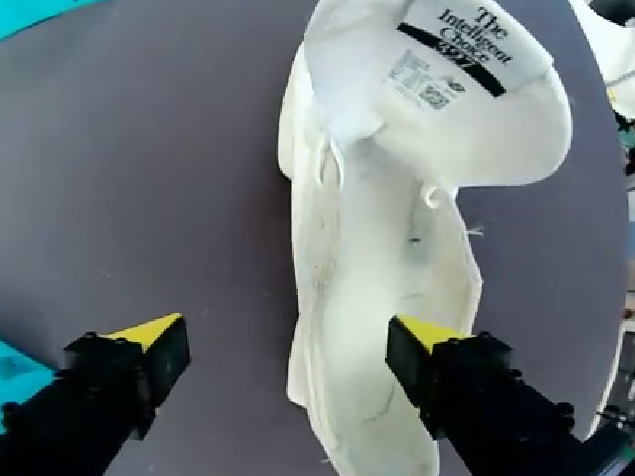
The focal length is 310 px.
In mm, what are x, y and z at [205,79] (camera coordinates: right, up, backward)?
(-90, 129, -214)

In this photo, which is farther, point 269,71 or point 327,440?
point 269,71

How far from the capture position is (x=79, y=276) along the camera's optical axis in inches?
7.91

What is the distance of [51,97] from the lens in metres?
0.201

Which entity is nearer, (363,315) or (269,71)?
(363,315)

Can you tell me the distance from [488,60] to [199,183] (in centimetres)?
20.0

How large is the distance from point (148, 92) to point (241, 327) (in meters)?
0.207

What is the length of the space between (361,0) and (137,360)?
0.106m

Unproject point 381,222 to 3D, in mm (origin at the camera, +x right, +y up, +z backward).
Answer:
(40, 9, -192)

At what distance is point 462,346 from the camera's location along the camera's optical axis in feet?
0.255

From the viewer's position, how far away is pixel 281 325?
8.34 inches

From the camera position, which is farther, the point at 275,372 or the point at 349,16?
the point at 275,372

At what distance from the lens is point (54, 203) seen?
0.658 feet

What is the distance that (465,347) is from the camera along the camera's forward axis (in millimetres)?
77

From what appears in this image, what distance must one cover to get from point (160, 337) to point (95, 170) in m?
0.202

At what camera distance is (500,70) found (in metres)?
0.063

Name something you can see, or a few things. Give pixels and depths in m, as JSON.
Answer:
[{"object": "printed label", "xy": [452, 44], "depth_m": 0.064}]

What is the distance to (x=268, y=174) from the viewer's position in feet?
0.705
